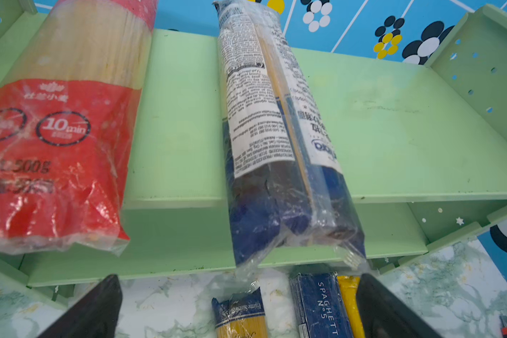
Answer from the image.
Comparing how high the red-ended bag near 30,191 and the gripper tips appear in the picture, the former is higher.
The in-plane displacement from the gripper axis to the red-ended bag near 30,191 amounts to 8 centimetres left and 3 centimetres up.
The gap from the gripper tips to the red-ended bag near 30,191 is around 9 centimetres.
